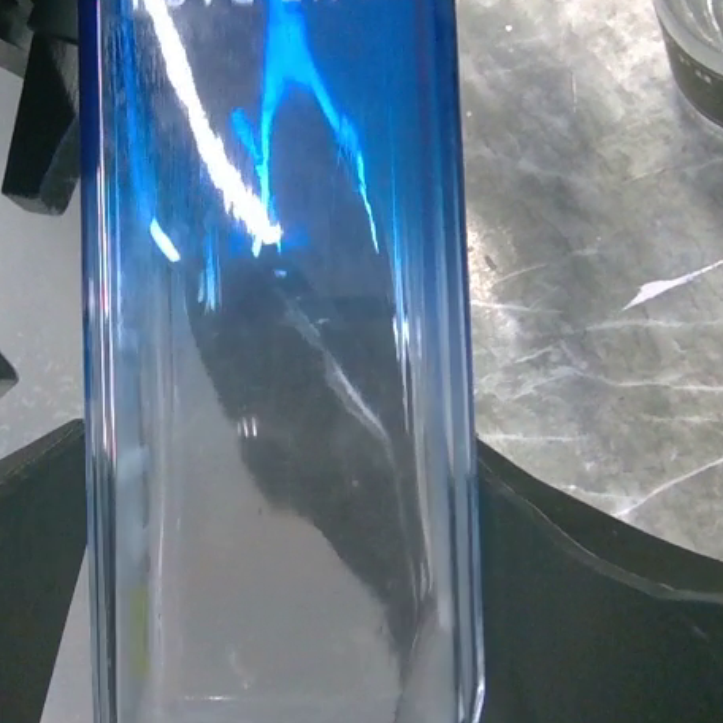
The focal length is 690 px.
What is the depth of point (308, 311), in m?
0.104
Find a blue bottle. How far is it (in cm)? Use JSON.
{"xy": [278, 367], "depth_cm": 10.4}
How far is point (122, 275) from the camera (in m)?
0.106
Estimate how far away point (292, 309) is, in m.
0.104
